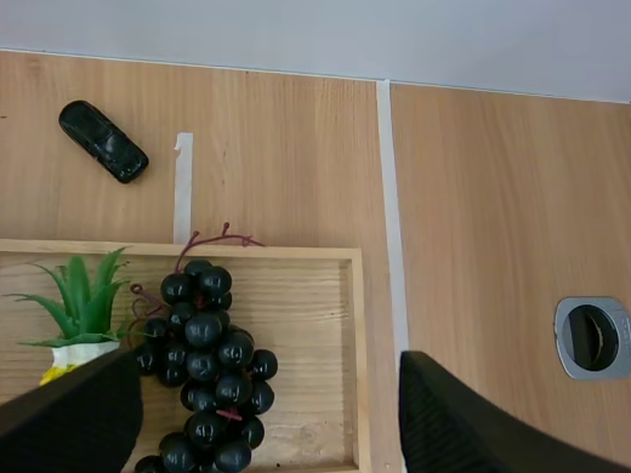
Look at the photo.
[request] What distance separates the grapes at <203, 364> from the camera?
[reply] 27.4cm
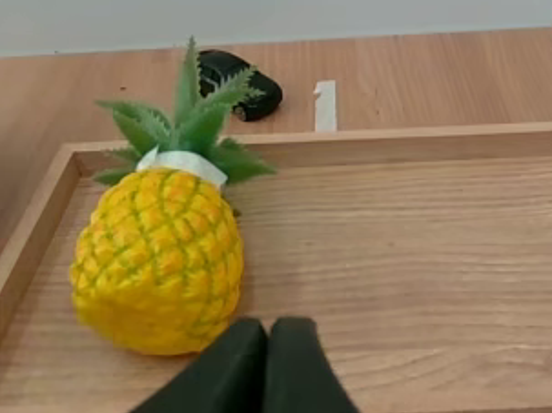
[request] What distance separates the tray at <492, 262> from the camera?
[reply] 28.6cm
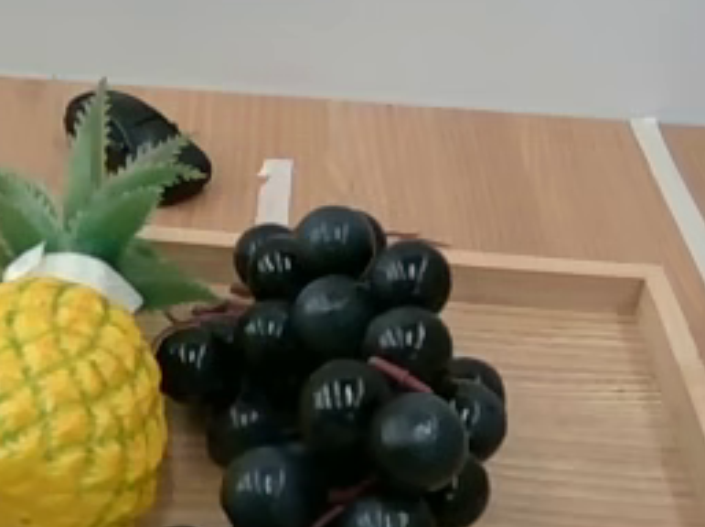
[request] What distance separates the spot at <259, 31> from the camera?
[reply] 46.7cm
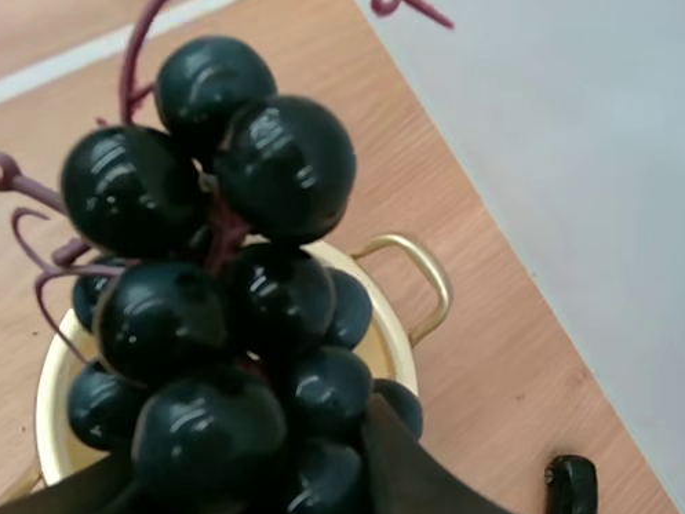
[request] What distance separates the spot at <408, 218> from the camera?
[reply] 35.0cm
